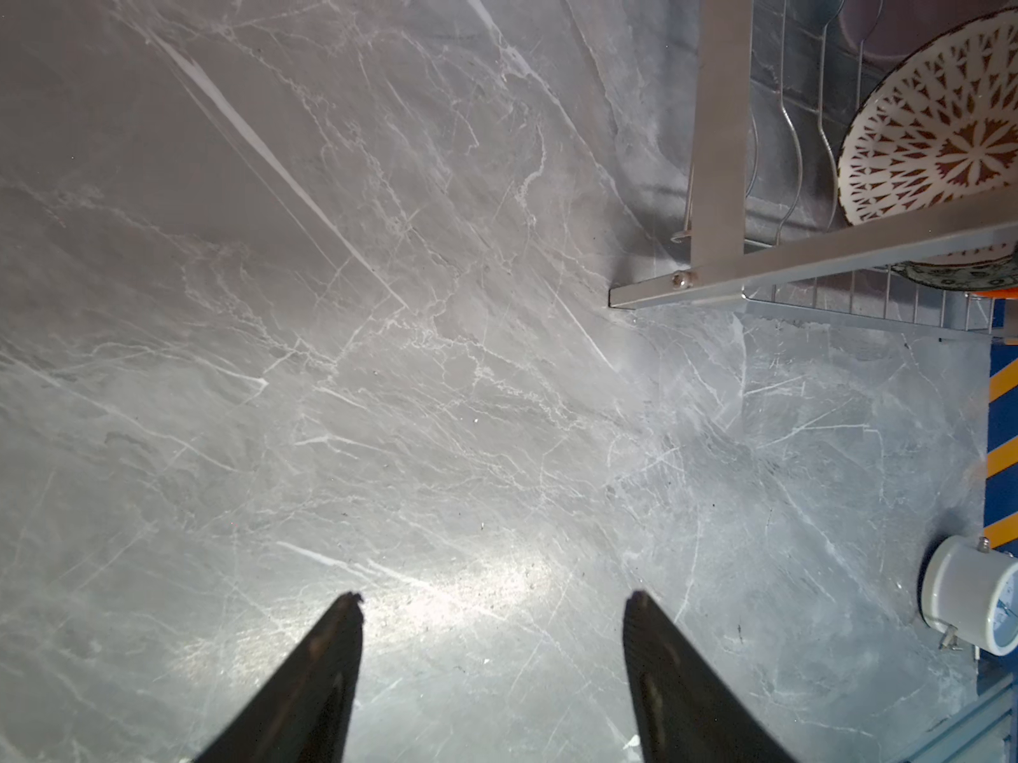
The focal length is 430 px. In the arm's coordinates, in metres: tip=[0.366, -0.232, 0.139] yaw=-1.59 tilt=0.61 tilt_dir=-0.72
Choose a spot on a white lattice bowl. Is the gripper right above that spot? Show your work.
White lattice bowl: pixel (952, 123)
Going straight down, the gripper lands at: (393, 484)
Error right in the picture ≈ 0.317 m
Error up in the picture ≈ 0.187 m
Picture right, in the arm's axes = (cos(yaw), sin(yaw)) = (cos(-1.59), sin(-1.59)) = (-0.019, -1.000)
Picture up, in the arm's axes = (-sin(yaw), cos(yaw)) = (1.000, -0.019)
Move = error right * picture right + error up * picture up = 0.317 * (-0.019, -1.000) + 0.187 * (1.000, -0.019) = (0.181, -0.321) m
Target = tip + move = (0.366, -0.232) + (0.181, -0.321) = (0.547, -0.553) m
Length of the move = sqrt(0.181^2 + (-0.321)^2) = 0.369 m
Lined up (within 0.02 m)? 0.369 >= 0.02, so no
